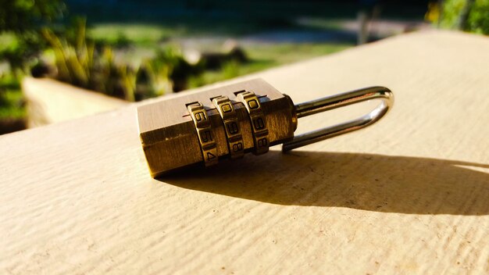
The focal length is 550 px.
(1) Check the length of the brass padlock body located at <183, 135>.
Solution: It measures roughly 33 mm.
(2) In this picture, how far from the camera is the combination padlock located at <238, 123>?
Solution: It's 118 mm away.
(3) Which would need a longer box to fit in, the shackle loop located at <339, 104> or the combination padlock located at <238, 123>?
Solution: In real life, the combination padlock.
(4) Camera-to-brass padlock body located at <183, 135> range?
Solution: It's about 116 mm away.
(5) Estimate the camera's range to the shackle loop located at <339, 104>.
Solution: Looks like 124 mm.
